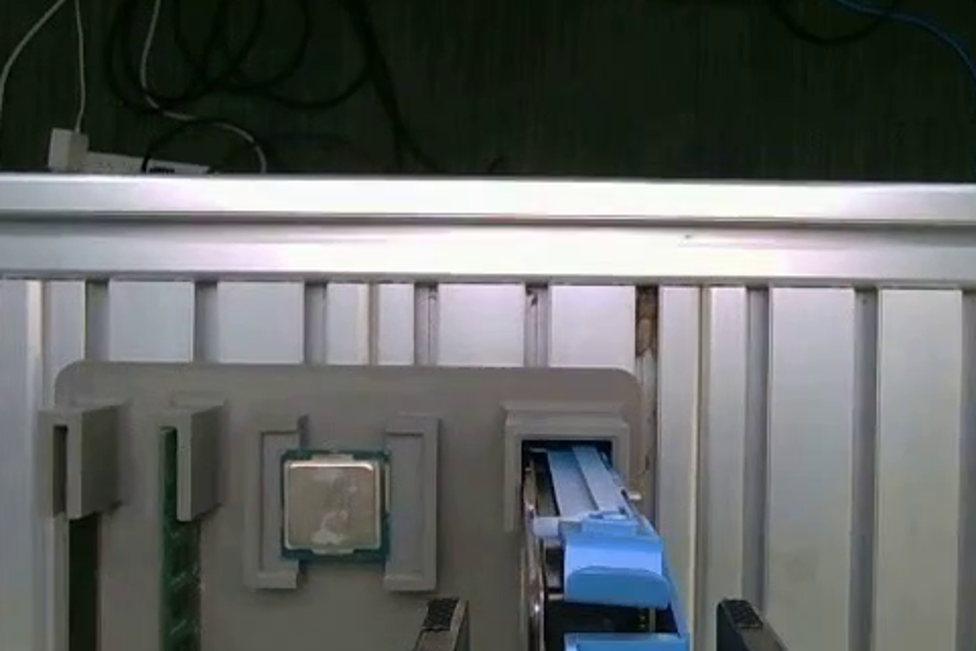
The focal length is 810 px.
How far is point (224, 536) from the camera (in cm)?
28.2
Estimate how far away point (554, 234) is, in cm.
29.2
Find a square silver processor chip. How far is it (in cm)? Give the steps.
Location: (335, 501)
Edges: (283, 504), (386, 504)
Span in the image = 386 - 283 = 103 px
Actual span ~ 3.5 cm
Distance from the camera = focal length * actual span / span in the image = 810 * 3.5 / 103 = 27.5 cm
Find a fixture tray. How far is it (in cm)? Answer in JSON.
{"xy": [469, 410], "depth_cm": 28.2}
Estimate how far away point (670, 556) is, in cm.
29.2
